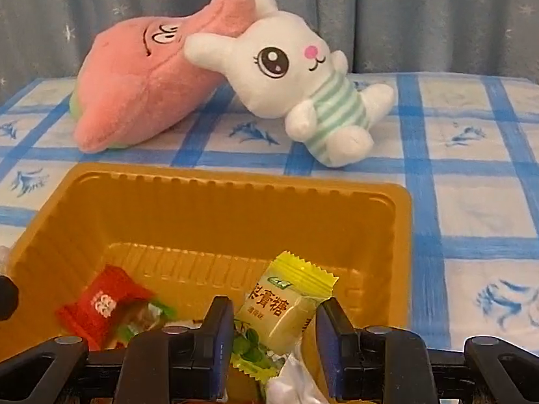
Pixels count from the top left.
Which direction, left or right, should a viewer glance to move from the white rabbit plush at <281, 67> over to the pink plush at <136, 88> in this picture?

left

If the pink plush at <136, 88> is going to bump into the yellow candy packet at <277, 310> by moving sideways, it has to move which way in the picture, left or right?

right

If a sensor reports each object's distance from the lens in meters, which reading would be lower, the yellow candy packet at <277, 310> or the pink plush at <136, 88>?

the yellow candy packet

Stretching a string straight from the camera to each, which of the yellow candy packet at <277, 310> or the white rabbit plush at <281, 67> needs more string?

the white rabbit plush

